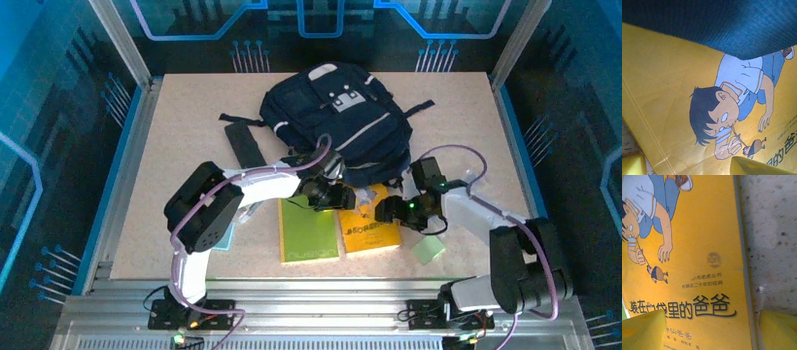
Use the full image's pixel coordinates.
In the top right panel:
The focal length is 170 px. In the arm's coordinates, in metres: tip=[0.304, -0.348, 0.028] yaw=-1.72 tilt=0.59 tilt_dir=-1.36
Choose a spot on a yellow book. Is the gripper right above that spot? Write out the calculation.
Yellow book: pixel (672, 98)
Going straight down, the gripper lands at: (680, 157)
Gap right in the picture ≈ -0.007 m
Gap up in the picture ≈ 0.037 m
Picture right, in the arm's axes = (cos(yaw), sin(yaw)) = (cos(-1.72), sin(-1.72)) = (-0.149, -0.989)
Picture up, in the arm's axes = (-sin(yaw), cos(yaw)) = (0.989, -0.149)
Move = gap right * picture right + gap up * picture up = -0.007 * (-0.149, -0.989) + 0.037 * (0.989, -0.149) = (0.038, 0.001) m
New position = tip + move = (0.304, -0.348) + (0.038, 0.001) = (0.342, -0.347) m
Distance to move = sqrt(0.038^2 + 0.001^2) = 0.038 m
Lined up (within 0.02 m)? 0.038 >= 0.02, so no
